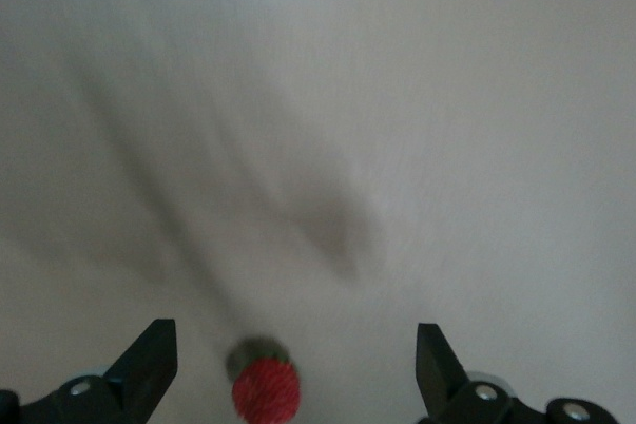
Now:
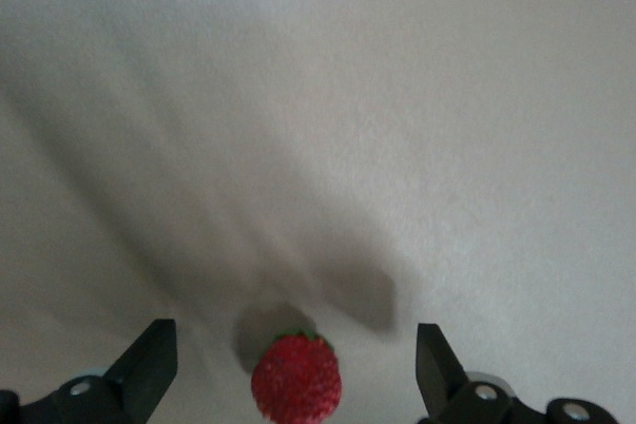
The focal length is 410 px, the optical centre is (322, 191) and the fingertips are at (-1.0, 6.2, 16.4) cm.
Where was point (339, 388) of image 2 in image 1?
[297, 401]
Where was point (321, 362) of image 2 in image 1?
[287, 381]
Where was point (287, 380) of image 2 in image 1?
[259, 392]
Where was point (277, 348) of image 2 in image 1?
[255, 367]
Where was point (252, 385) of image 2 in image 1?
[234, 389]
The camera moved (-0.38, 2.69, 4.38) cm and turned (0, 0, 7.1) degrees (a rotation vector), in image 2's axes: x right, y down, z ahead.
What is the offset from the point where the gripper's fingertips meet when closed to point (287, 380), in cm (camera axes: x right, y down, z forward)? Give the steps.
Same point in image 1: (259, 392)
Lens distortion: small, but the shift is too small to rely on once the turn is undone
Depth ≈ 13.9 cm
Right of the camera = (x - centre x) × depth / focal length = (287 - 322) × 13.9 / 410 = -1.2 cm
Down from the camera = (y - centre y) × depth / focal length = (380 - 191) × 13.9 / 410 = 6.4 cm
From the fingertips = (right, down, depth) - fingertips = (-1.2, 6.4, 13.9) - (-1.0, 6.2, 16.4) = (-0.2, 0.2, -2.5) cm
Between the fingers? maybe
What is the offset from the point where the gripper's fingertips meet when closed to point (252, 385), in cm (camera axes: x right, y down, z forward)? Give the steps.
Same point in image 1: (234, 389)
Lens distortion: small, but the shift is too small to rely on once the turn is undone
Depth ≈ 14.7 cm
Right of the camera = (x - centre x) × depth / focal length = (252 - 322) × 14.7 / 410 = -2.5 cm
Down from the camera = (y - centre y) × depth / focal length = (385 - 191) × 14.7 / 410 = 7.0 cm
From the fingertips = (right, down, depth) - fingertips = (-2.5, 7.0, 14.7) - (-1.0, 6.2, 16.4) = (-1.5, 0.8, -1.7) cm
Between the fingers? yes
